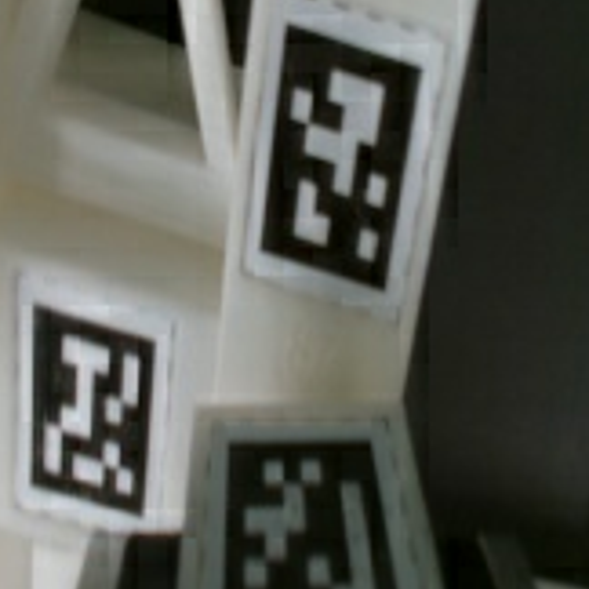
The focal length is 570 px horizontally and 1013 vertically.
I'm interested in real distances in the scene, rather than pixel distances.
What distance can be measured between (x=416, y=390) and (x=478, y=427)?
0.024 meters

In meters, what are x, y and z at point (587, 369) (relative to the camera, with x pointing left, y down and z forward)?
(-0.099, 0.014, 0.202)

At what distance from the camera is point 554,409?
0.206 meters

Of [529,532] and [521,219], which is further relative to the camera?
[529,532]

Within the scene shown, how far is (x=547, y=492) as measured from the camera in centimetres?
21.3

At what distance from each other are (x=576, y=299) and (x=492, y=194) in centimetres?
3.7

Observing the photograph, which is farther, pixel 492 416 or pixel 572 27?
pixel 492 416

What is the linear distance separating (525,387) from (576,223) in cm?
3.5

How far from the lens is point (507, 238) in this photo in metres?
0.191

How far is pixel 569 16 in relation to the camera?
0.176 meters

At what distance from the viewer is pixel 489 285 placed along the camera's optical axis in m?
0.194

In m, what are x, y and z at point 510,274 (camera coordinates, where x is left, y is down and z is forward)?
(-0.071, -0.004, 0.194)

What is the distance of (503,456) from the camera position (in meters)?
0.210

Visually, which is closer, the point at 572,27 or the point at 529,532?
the point at 572,27

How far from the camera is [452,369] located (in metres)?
0.201

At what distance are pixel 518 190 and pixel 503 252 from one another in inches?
0.48

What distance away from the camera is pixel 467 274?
19.3 cm

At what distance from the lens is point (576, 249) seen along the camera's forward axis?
0.631 ft

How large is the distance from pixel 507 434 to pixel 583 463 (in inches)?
1.08

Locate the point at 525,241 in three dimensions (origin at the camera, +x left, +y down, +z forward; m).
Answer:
(-0.075, -0.010, 0.192)

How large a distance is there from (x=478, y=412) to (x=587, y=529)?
4.9cm
